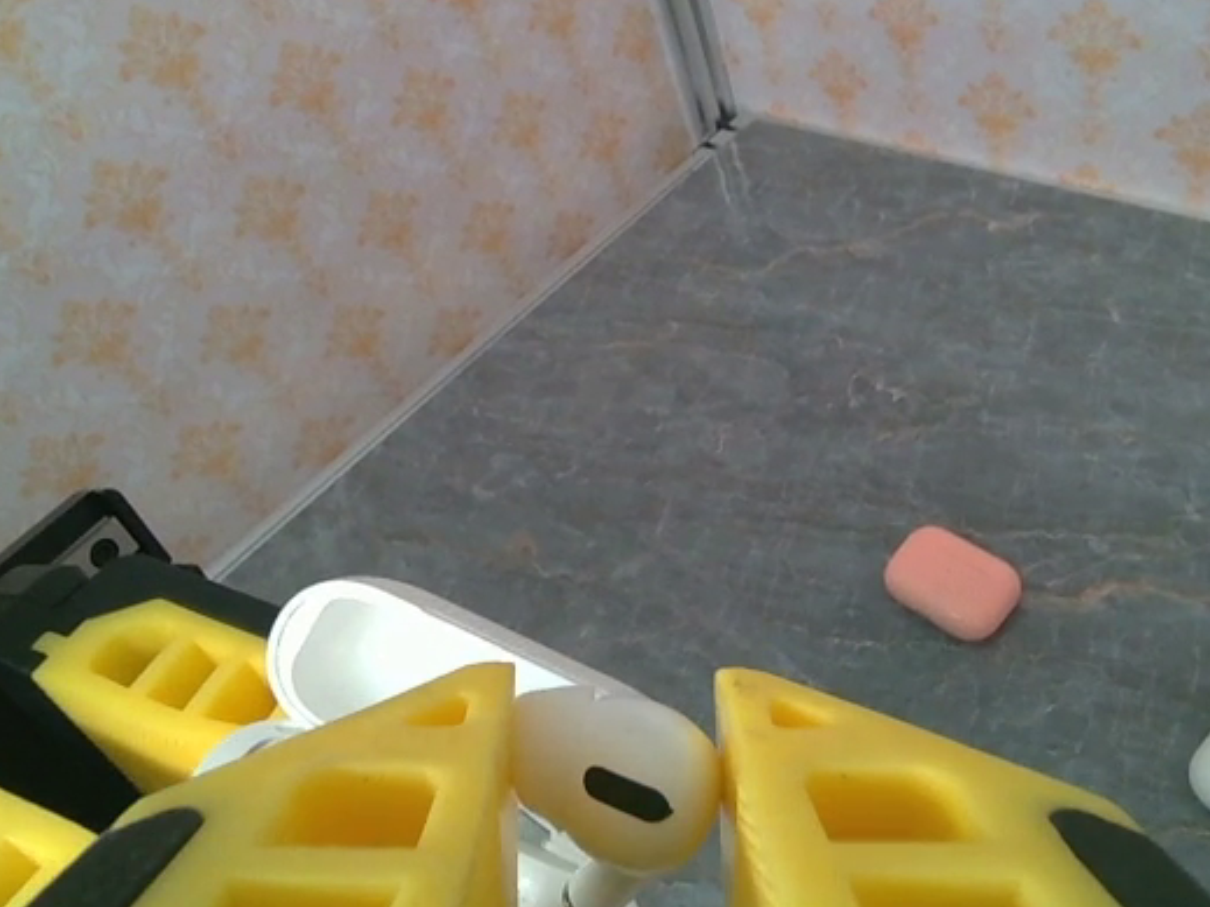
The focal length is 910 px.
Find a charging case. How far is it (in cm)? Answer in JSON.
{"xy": [350, 642], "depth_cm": 11.9}
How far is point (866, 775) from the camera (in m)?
0.07
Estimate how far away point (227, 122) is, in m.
0.61
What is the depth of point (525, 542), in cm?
56.5
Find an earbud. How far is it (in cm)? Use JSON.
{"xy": [621, 770], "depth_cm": 8.1}
